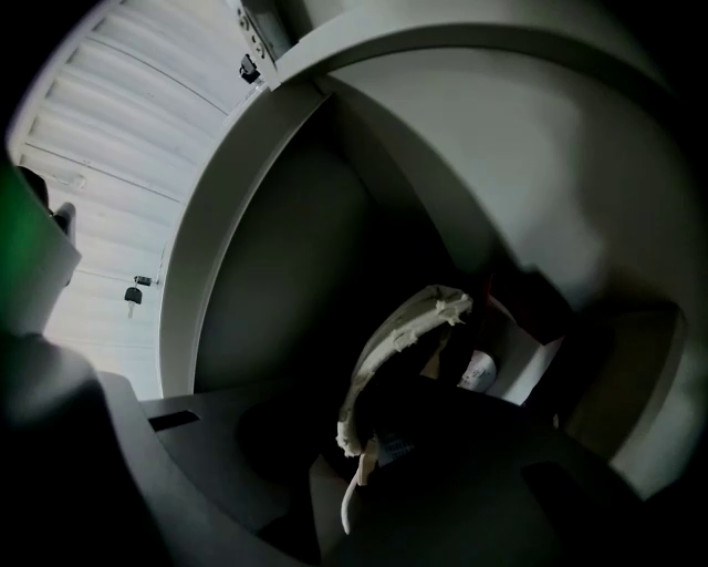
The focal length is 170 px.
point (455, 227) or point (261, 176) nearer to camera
Point (261, 176)
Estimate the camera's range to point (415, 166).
0.088 metres
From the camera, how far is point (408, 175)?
0.100 metres
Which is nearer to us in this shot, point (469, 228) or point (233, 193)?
Point (233, 193)
